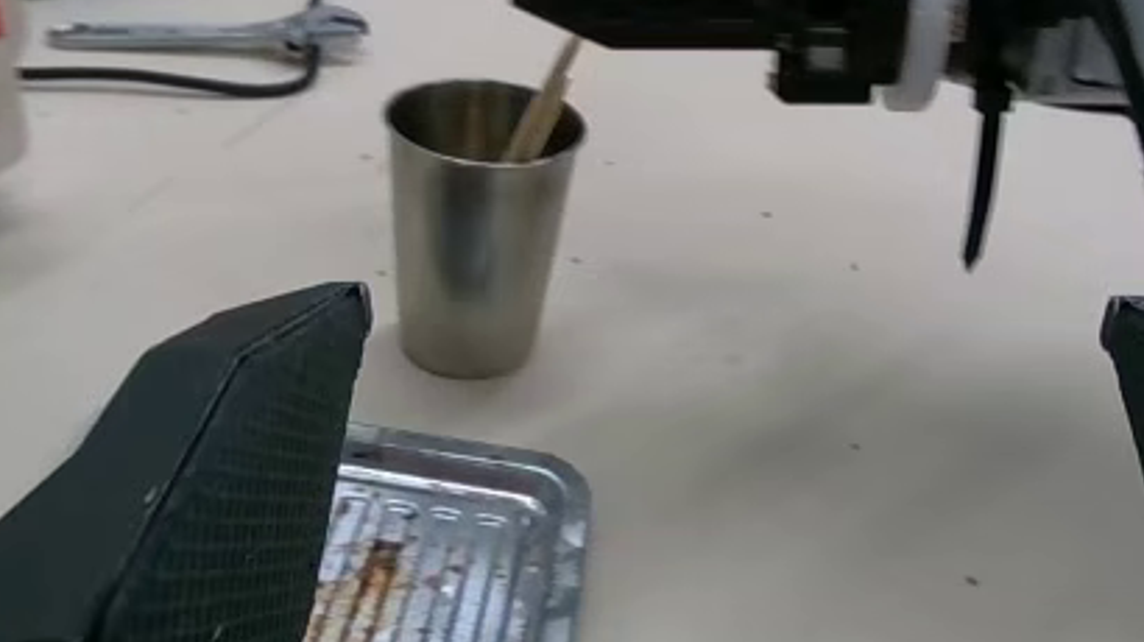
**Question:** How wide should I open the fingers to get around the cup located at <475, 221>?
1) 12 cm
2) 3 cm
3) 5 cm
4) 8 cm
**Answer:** 3) 5 cm

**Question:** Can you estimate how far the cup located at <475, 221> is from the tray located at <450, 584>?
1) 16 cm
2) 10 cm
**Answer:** 2) 10 cm

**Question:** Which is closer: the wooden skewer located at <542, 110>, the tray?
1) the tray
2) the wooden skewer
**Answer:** 1) the tray

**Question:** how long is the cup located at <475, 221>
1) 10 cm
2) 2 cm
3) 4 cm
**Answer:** 1) 10 cm

